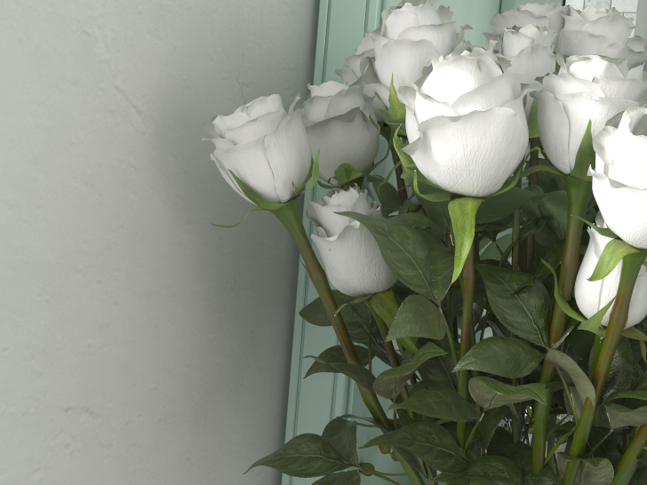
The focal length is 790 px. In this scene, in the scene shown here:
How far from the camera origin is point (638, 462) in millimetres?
438

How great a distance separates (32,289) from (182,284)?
0.44 ft

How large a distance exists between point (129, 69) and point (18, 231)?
118 millimetres

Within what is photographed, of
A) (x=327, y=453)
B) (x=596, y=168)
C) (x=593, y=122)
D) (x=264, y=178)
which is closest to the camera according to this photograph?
(x=596, y=168)

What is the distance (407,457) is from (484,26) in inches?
24.5

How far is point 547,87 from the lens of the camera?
1.27 ft

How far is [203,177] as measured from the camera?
1.75 ft

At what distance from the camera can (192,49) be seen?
50 centimetres

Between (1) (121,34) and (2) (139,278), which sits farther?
(2) (139,278)

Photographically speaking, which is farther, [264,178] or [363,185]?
[363,185]

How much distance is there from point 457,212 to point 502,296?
8 cm

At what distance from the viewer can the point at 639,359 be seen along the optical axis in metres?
0.42

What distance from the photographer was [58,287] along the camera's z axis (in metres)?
0.42

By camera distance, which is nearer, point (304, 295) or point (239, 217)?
point (239, 217)

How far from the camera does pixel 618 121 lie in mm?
347

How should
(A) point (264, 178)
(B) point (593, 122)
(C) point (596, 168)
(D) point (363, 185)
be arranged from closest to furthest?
(C) point (596, 168) → (B) point (593, 122) → (A) point (264, 178) → (D) point (363, 185)

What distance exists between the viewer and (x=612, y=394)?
0.40 m

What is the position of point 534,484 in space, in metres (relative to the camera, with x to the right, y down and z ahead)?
(0.12, 0.14, 0.44)

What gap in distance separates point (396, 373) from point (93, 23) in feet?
0.81

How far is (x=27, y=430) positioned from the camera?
1.35 ft

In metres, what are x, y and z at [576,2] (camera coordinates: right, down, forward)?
(0.32, -0.30, 0.97)

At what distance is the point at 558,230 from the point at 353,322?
16cm

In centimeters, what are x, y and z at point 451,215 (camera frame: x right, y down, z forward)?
(6, -1, 37)
